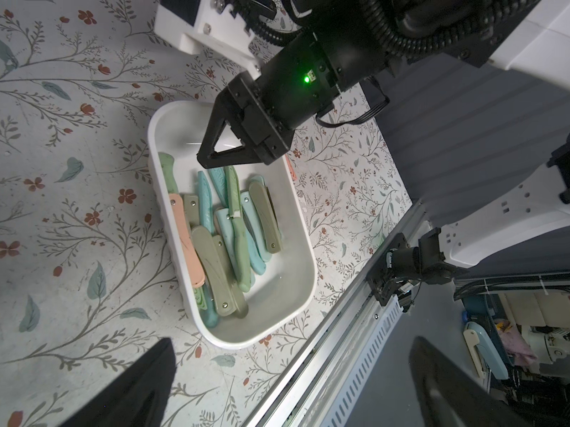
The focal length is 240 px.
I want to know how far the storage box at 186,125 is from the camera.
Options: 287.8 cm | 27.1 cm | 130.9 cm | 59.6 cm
27.1 cm
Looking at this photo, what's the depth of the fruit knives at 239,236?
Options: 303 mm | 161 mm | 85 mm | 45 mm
303 mm
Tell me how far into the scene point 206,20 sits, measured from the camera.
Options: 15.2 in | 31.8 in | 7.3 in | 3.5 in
7.3 in
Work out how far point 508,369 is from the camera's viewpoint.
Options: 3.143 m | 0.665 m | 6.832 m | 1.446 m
0.665 m
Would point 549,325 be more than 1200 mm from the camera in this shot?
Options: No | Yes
No
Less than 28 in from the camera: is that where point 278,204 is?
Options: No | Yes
Yes
